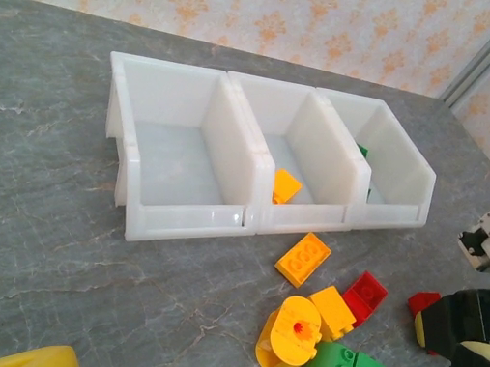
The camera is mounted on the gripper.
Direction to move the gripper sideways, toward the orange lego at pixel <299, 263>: right.
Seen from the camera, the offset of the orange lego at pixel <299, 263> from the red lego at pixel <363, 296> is 6.4 cm to the left, 3.3 cm up and 0.7 cm forward.
